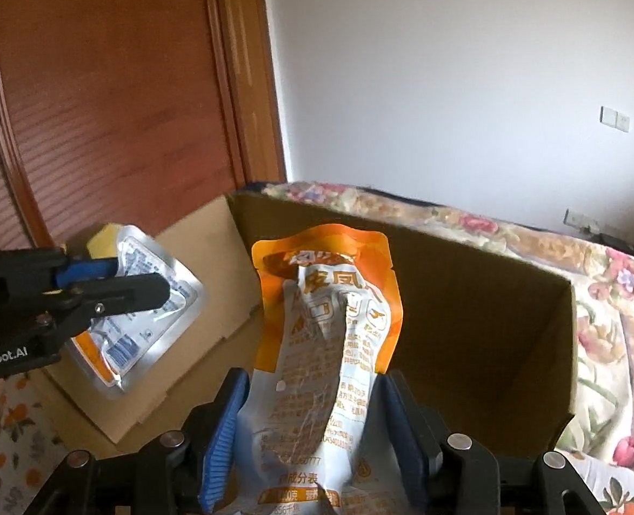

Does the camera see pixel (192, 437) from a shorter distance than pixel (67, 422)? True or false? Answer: True.
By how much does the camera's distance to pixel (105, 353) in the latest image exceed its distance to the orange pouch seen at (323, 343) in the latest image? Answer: 1.4 inches.
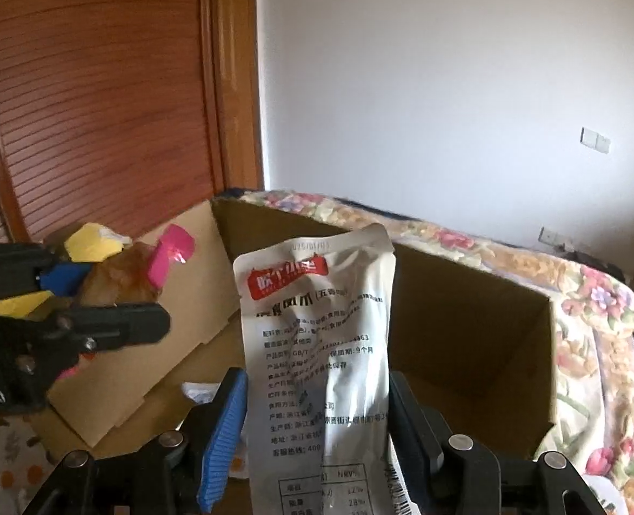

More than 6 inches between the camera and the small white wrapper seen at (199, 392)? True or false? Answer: True.
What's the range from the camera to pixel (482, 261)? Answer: 36.0 inches.
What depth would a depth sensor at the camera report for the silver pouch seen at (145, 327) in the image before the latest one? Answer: 6.1 inches.
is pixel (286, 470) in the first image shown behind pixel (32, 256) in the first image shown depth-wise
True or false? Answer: False.
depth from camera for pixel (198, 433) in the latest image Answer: 3.0 inches.
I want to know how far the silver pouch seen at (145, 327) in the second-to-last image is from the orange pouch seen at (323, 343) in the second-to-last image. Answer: 4.2 inches.
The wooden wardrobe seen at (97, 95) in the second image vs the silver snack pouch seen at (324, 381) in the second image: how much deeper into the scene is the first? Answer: 20.4 inches.
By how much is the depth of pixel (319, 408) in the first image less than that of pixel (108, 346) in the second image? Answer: 0.8 inches.
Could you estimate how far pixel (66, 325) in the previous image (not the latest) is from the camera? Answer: 4.0 inches.
